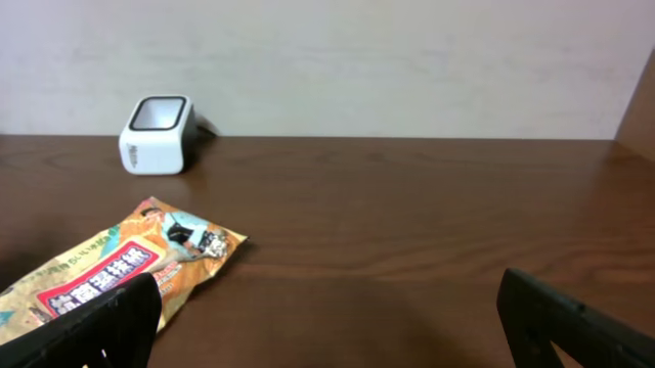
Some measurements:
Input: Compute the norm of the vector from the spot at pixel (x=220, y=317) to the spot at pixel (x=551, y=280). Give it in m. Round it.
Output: 0.30 metres
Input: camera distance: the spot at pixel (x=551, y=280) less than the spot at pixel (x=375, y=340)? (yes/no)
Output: no
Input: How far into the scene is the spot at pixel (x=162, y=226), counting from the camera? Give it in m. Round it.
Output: 0.31 metres
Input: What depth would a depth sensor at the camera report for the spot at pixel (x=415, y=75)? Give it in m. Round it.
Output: 0.53 metres
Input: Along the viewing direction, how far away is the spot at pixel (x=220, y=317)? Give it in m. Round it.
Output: 0.28 metres
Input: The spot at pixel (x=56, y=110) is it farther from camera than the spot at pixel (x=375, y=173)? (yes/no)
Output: yes
